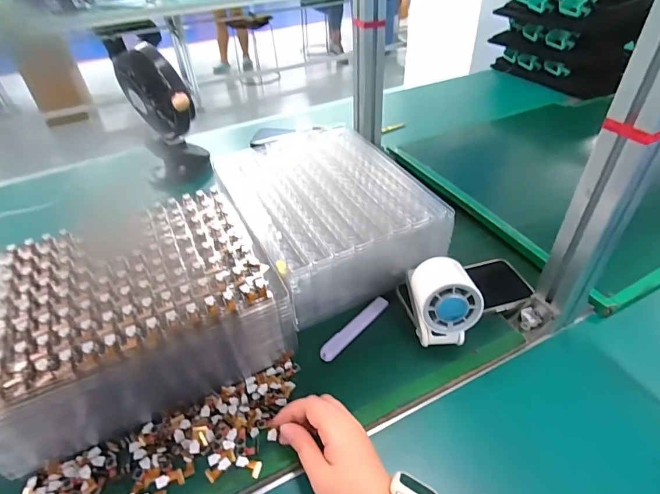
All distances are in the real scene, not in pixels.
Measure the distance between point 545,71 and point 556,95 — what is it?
0.07 m

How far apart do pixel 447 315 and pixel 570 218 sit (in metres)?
0.16

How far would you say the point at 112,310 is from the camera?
37.9 centimetres

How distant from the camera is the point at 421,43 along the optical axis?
2.21 metres

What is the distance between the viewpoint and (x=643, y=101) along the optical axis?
316 millimetres

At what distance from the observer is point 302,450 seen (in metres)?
0.34

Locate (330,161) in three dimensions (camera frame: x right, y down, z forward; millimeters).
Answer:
(1, -128, 605)

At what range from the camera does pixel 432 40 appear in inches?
83.54

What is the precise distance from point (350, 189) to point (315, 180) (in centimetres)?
5.4

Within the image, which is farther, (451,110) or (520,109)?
(451,110)

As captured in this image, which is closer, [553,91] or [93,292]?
[93,292]

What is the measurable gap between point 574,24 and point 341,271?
0.97 metres

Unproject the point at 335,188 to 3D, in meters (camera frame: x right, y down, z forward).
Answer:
(0.008, -0.081, 0.555)

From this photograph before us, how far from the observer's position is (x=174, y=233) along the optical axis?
0.46 meters

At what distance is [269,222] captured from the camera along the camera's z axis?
0.51 meters

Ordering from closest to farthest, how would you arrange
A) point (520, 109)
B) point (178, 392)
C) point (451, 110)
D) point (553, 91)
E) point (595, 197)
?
point (595, 197), point (178, 392), point (553, 91), point (520, 109), point (451, 110)

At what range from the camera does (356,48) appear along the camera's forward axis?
0.67 m

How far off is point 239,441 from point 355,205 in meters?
0.30

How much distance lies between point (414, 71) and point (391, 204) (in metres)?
2.08

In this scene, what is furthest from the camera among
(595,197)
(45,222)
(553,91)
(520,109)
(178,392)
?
(45,222)

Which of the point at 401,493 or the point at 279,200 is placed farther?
the point at 279,200

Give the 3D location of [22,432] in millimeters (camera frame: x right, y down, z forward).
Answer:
(-268, 162, 351)

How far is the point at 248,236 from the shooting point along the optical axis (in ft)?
1.51
